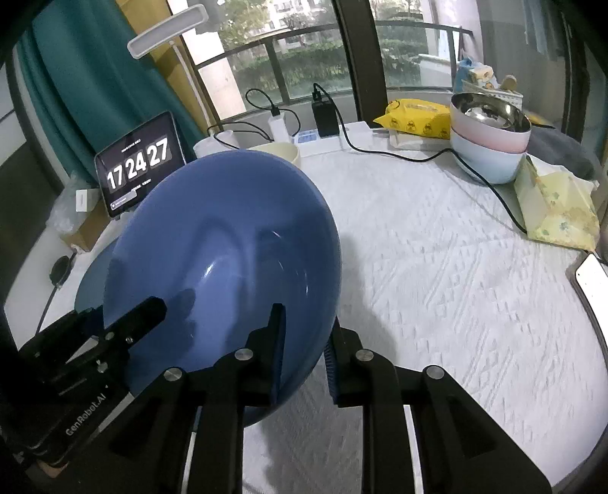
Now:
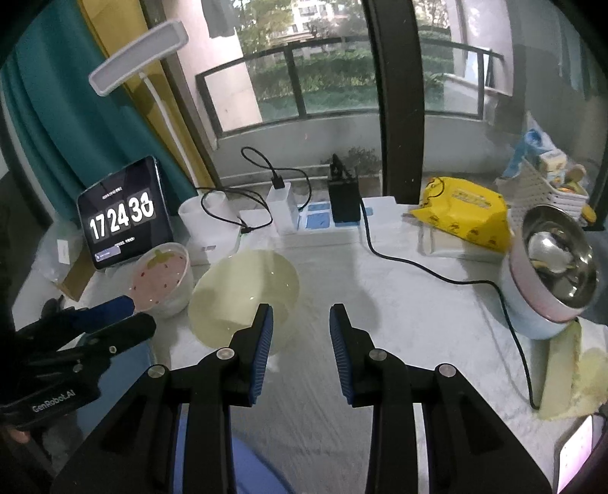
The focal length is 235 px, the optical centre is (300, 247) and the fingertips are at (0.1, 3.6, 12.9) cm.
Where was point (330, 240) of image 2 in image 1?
[318, 151]
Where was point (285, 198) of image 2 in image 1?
[281, 119]
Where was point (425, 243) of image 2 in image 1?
[392, 141]
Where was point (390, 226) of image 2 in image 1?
[364, 134]
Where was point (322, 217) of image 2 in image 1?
[310, 136]
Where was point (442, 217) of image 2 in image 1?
[400, 119]
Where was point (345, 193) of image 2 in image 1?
[325, 112]
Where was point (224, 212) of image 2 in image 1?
[233, 141]
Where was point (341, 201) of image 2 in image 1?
[323, 118]
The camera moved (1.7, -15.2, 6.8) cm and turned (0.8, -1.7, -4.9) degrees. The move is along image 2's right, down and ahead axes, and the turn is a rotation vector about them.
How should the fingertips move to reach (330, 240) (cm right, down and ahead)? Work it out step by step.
Same point in image 1: (318, 151)
Lens distortion: too large to triangulate
Depth by eye ≈ 31.9 cm
Right of the camera = (x − centre x) × depth ÷ focal length = (330 − 300) × 31.9 ÷ 235 = 4.1 cm
Down from the camera = (y − centre y) × depth ÷ focal length = (240 − 247) × 31.9 ÷ 235 = -1.0 cm
From the fingertips = (right, down, depth) − fingertips = (4.1, -1.0, 31.9) − (0.1, 3.6, 12.9) = (4.0, -4.6, 19.0) cm
Between the fingers? no
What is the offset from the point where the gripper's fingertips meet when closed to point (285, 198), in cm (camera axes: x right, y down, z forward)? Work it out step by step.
Same point in image 1: (281, 119)
Lens distortion: too large to triangulate
Depth by eye ≈ 28.5 cm
Right of the camera ≈ -1.9 cm
Down from the camera ≈ -6.1 cm
From the fingertips = (right, down, depth) − fingertips = (-1.9, -6.1, 28.5) − (0.1, 3.6, 12.9) = (-2.0, -9.7, 15.6) cm
Between the fingers? no
